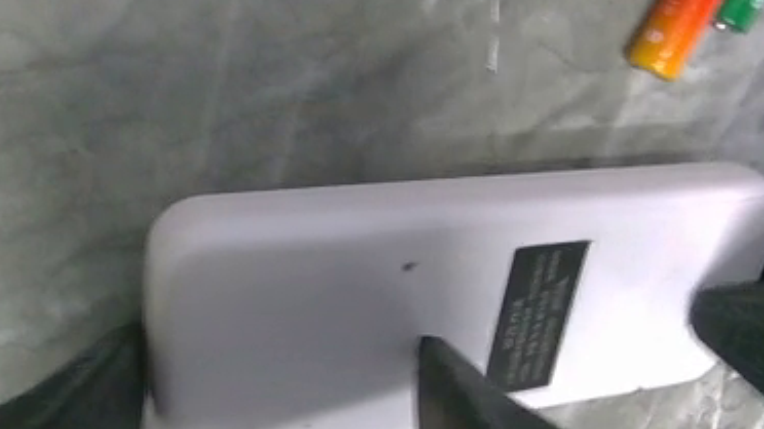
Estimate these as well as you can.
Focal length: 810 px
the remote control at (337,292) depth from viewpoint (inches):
5.5
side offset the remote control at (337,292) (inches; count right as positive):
+0.4
